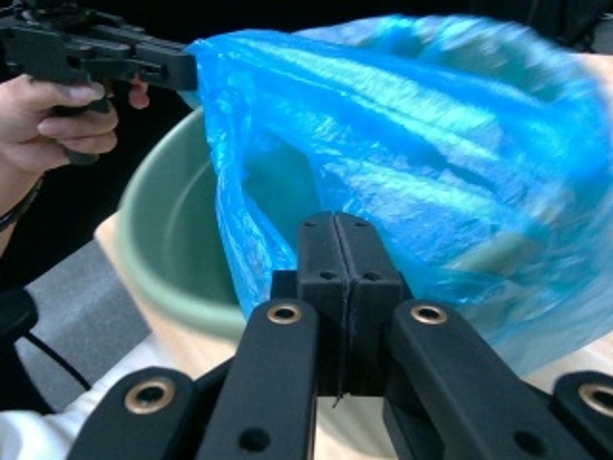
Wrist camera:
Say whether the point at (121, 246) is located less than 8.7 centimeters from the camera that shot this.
no
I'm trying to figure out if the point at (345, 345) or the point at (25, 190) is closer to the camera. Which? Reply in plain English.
That's the point at (345, 345).
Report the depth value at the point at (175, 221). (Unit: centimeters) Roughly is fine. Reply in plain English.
24 centimeters or so.
